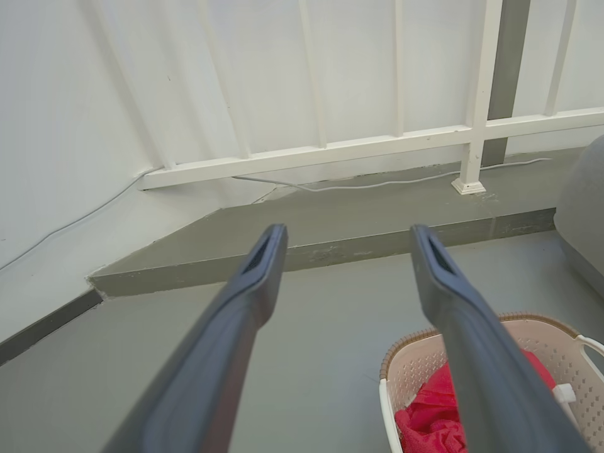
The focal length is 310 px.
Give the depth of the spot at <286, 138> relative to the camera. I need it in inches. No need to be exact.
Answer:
40
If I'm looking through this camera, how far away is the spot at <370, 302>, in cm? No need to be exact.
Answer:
67
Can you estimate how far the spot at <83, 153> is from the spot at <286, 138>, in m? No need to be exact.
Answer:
0.54
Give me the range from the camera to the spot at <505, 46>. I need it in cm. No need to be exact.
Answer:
78
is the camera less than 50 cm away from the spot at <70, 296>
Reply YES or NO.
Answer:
NO
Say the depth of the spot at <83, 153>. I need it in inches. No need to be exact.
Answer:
28
